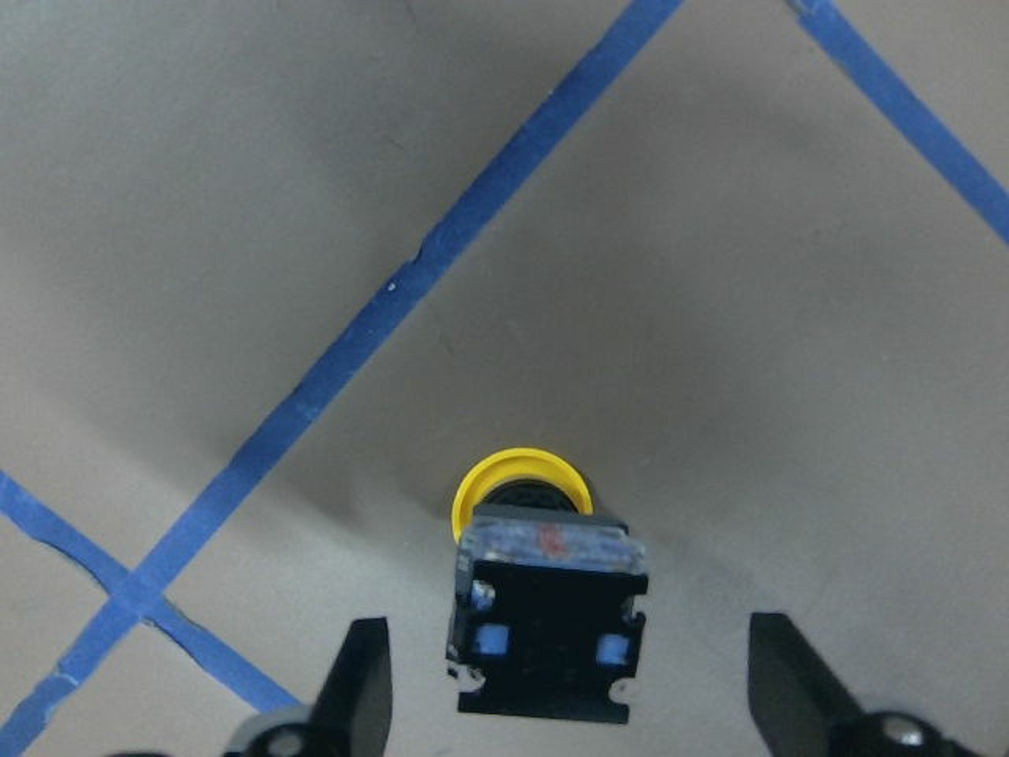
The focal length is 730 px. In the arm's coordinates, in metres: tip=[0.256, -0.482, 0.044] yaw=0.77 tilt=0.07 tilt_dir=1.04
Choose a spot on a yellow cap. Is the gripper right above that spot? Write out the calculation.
Yellow cap: at (521, 464)
Where the gripper would land: (565, 643)
Gap right in the picture ≈ -0.006 m
Gap up in the picture ≈ 0.031 m
Picture right, in the arm's axes = (cos(yaw), sin(yaw)) = (cos(0.77), sin(0.77)) = (0.718, 0.696)
Picture up, in the arm's axes = (-sin(yaw), cos(yaw)) = (-0.696, 0.718)
Move = gap right * picture right + gap up * picture up = -0.006 * (0.718, 0.696) + 0.031 * (-0.696, 0.718) = (-0.026, 0.018) m
Target = tip + move = (0.256, -0.482) + (-0.026, 0.018) = (0.230, -0.464) m
Length of the move = sqrt((-0.026)^2 + 0.018^2) = 0.032 m
Lined up (within 0.02 m)? 0.032 >= 0.02, so no
